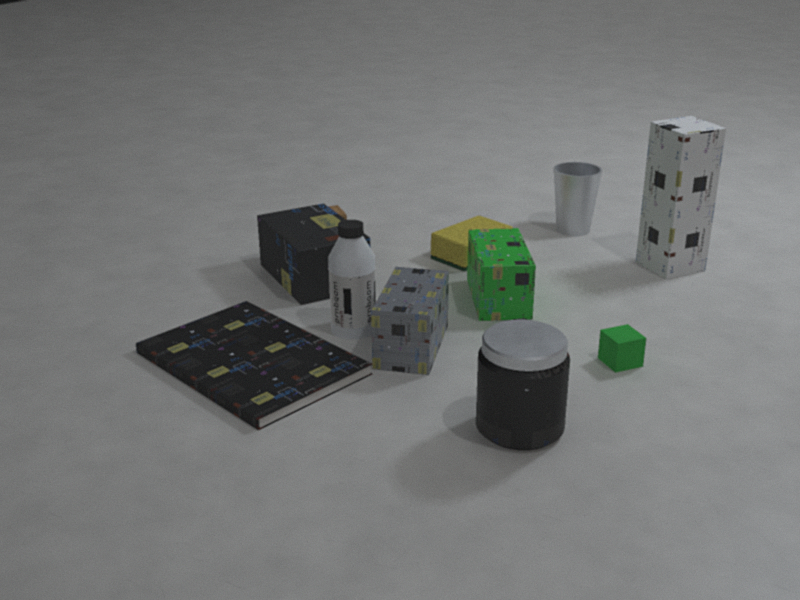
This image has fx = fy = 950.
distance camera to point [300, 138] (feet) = 6
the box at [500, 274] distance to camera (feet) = 4
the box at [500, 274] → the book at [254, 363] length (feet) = 1
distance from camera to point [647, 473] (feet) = 3
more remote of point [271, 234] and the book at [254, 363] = point [271, 234]
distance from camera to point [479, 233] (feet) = 4
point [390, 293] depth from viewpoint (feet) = 4
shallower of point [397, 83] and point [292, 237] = point [292, 237]
